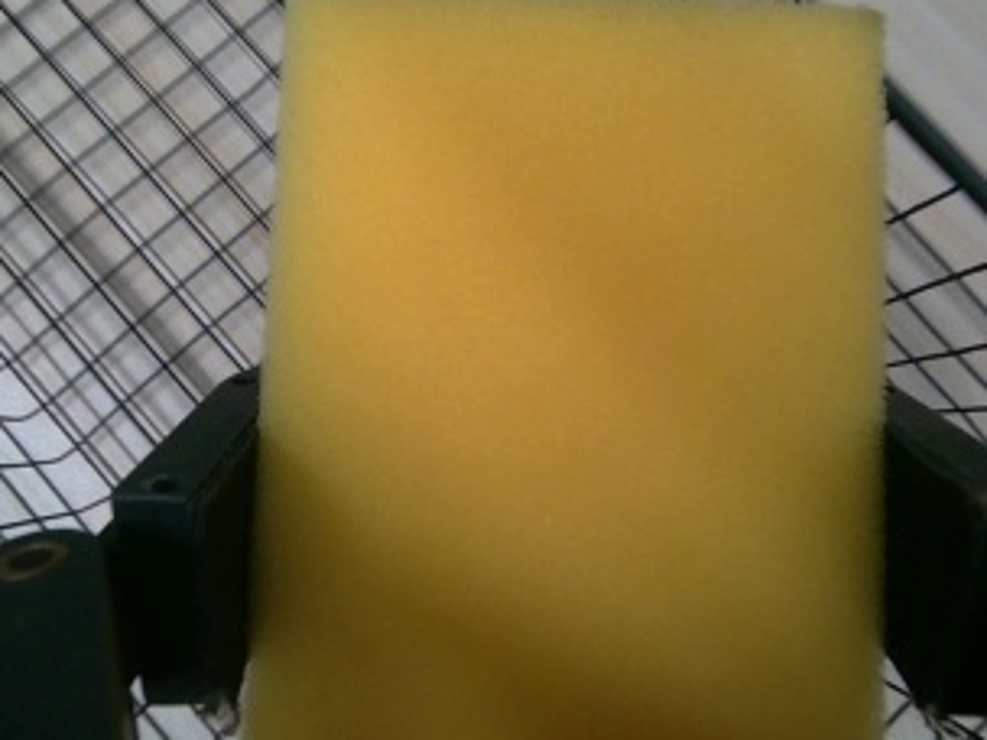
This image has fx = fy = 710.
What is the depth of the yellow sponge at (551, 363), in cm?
7.5
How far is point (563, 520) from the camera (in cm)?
7.2
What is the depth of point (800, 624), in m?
0.073
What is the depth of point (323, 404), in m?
0.072
